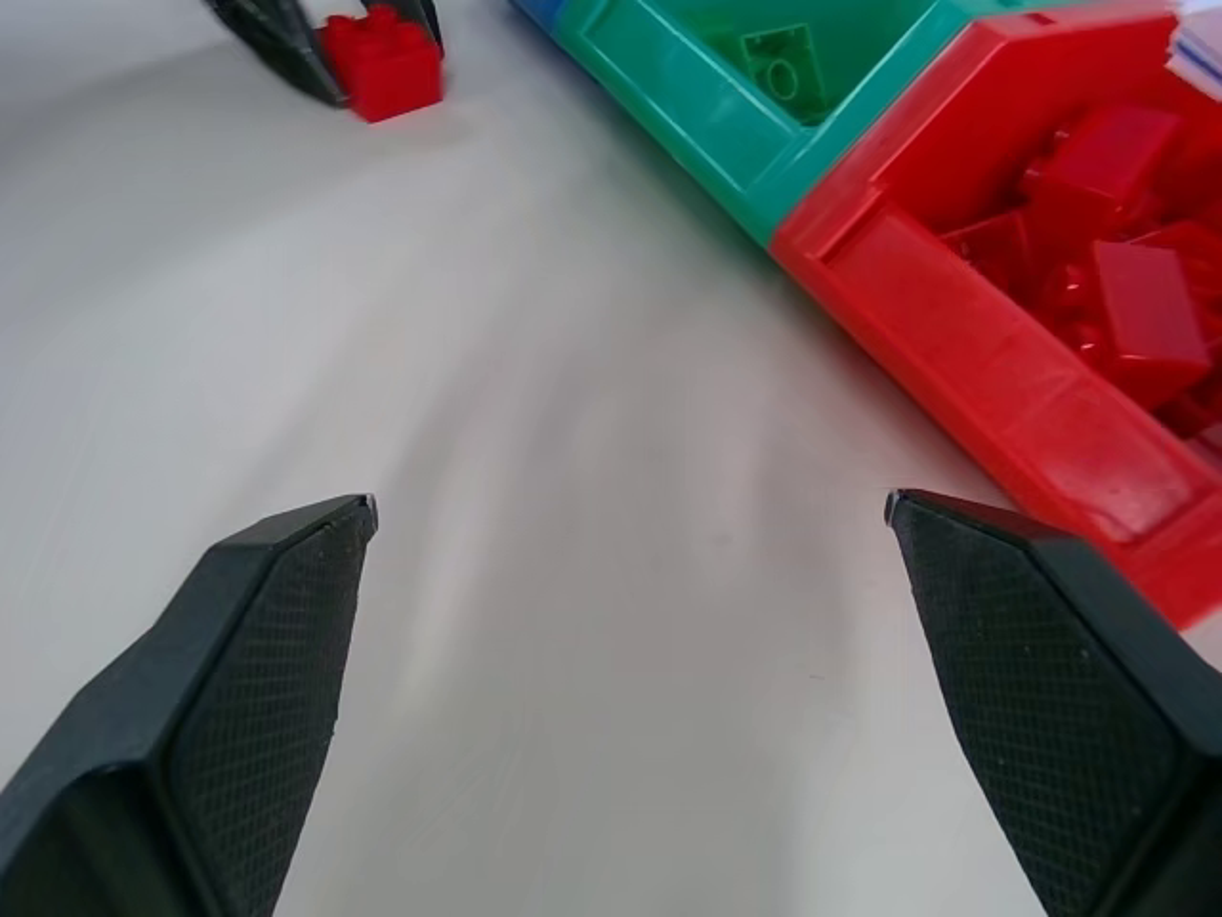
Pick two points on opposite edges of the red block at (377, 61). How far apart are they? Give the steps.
Physical size ≈ 3.3 cm
Edges: (337, 74), (434, 44)
Size in the image = √((434 − 337)² + (74 − 44)²) = 102 px
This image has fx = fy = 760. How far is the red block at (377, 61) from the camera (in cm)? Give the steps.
Depth = focal length × physical size ÷ size in the image = 760 × 3.3 ÷ 102 = 24.6 cm
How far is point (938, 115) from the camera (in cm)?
17.1
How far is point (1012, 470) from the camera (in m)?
0.16
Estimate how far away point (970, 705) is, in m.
0.08
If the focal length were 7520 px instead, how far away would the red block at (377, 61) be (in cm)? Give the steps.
Depth = focal length × physical size ÷ size in the image = 7520 × 3.3 ÷ 102 = 243.3 cm
